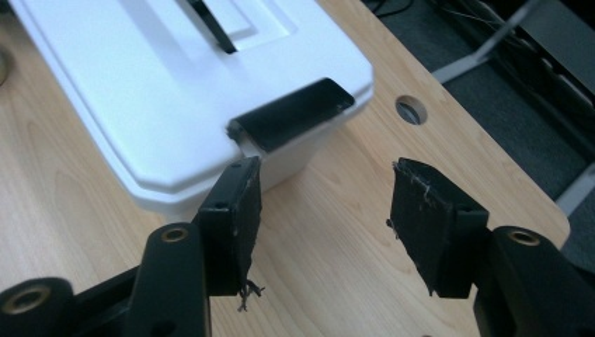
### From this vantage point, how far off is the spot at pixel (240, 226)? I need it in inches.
About 3.0 inches.

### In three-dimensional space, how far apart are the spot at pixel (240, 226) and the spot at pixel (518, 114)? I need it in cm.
About 176.6 centimetres.

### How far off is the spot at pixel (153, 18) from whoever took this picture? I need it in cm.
About 18.4 centimetres.

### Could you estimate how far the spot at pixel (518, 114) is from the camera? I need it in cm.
About 145.1 centimetres.

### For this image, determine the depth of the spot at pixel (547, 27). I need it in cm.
About 124.1 centimetres.

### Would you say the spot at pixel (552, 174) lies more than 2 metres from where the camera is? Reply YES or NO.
NO.

